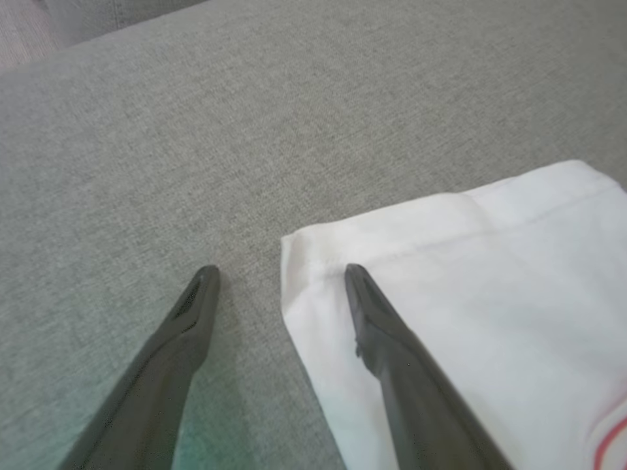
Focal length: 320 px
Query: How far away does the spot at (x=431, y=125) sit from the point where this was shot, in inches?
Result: Approx. 5.9 in.
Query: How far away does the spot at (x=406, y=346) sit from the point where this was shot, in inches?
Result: Approx. 2.9 in.
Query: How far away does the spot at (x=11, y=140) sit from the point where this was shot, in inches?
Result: Approx. 4.2 in.
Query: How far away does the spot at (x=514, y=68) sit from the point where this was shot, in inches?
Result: Approx. 7.0 in.
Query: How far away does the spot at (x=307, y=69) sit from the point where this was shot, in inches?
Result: Approx. 5.9 in.
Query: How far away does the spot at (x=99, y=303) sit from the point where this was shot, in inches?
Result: Approx. 3.7 in.
